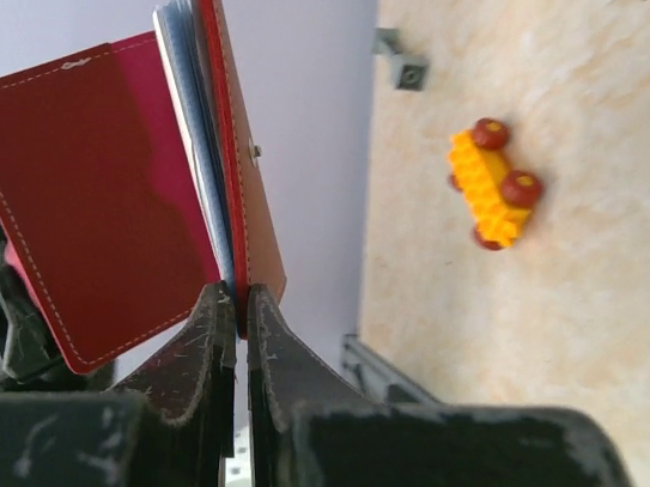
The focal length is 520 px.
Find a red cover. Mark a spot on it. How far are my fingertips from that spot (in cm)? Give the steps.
Where the fingertips would meet: pixel (241, 295), depth ≈ 14.9 cm
Red cover: pixel (70, 133), depth ≈ 18.0 cm
Forward = object depth - fingertip depth = 18.0 - 14.9 = 3.1 cm
Right of the fingertips ≈ -6.1 cm
Down from the fingertips ≈ -5.2 cm
Distance = √(forward² + right² + down²) = √(3.1² + (-6.1)² + (-5.2)²) = 8.6 cm
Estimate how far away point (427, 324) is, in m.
0.529
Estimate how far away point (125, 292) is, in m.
0.194
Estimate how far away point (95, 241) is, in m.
0.188
